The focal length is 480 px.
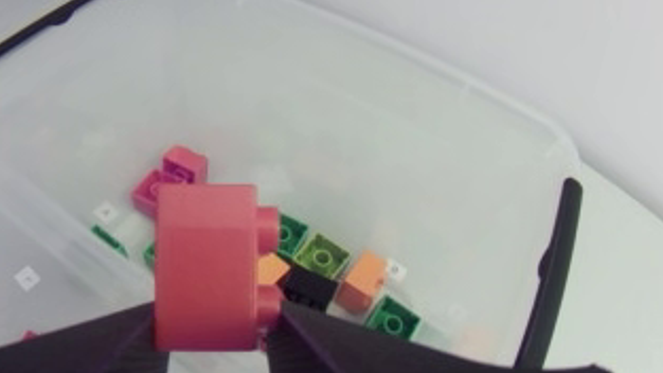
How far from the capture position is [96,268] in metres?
0.146

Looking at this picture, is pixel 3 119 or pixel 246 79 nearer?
pixel 3 119

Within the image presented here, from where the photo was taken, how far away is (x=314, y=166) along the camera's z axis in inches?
12.66

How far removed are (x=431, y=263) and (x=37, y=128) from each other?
0.866 feet

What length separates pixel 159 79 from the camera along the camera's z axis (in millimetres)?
323

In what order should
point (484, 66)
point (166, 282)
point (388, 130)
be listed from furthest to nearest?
point (484, 66) → point (388, 130) → point (166, 282)

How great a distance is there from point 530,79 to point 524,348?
0.425 meters

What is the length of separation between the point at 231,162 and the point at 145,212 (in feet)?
0.261

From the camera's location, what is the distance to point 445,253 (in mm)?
305

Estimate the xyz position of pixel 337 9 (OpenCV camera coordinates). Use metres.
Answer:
(0.015, -0.223, 0.586)

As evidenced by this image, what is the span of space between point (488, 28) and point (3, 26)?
1.963 feet

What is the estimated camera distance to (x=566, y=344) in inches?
13.97

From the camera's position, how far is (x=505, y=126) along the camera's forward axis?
0.242 metres

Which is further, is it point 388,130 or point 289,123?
point 289,123

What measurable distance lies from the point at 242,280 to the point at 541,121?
7.93 inches

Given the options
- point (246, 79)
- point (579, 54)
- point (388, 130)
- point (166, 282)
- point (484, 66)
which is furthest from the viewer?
point (484, 66)

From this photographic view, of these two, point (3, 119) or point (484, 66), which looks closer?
point (3, 119)

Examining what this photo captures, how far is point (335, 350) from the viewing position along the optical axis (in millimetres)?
68

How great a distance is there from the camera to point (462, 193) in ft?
0.904

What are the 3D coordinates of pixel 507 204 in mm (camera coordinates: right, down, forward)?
(98, 10, 256)

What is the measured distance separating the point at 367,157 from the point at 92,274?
0.615ft

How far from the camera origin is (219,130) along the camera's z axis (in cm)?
34.3

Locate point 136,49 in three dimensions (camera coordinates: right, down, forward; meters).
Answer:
(-0.125, -0.091, 0.288)
